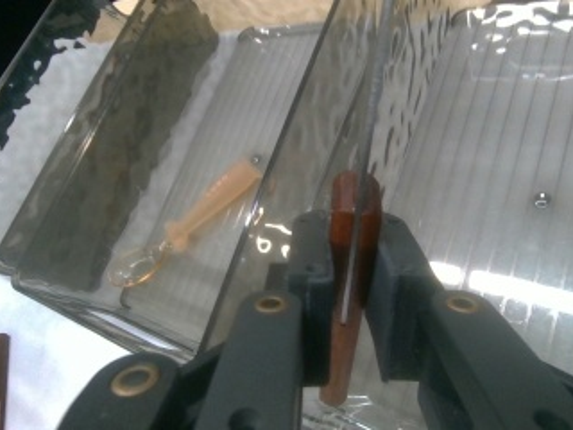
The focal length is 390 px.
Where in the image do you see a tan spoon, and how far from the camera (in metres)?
(205,210), 0.271 metres

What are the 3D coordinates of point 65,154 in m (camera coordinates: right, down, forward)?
(-0.151, -0.041, 0.275)

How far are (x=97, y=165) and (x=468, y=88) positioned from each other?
0.240m

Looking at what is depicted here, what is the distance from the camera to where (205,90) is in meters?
0.330

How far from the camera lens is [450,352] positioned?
59 mm

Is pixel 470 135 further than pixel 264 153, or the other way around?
pixel 264 153

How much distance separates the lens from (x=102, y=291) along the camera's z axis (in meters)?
0.287

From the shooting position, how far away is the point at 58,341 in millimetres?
312

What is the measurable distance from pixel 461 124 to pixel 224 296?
0.532ft

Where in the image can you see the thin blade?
(375, 108)

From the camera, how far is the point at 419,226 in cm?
20.6

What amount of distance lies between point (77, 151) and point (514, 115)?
0.281 metres

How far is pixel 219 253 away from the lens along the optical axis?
0.869 feet

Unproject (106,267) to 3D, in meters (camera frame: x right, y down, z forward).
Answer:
(-0.126, 0.037, 0.282)

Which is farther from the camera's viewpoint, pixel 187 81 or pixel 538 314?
pixel 187 81

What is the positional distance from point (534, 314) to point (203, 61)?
29.6 cm

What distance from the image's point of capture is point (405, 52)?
0.653 feet

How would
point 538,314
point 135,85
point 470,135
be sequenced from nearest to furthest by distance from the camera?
point 538,314
point 470,135
point 135,85

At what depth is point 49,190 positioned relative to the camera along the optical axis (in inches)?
10.63
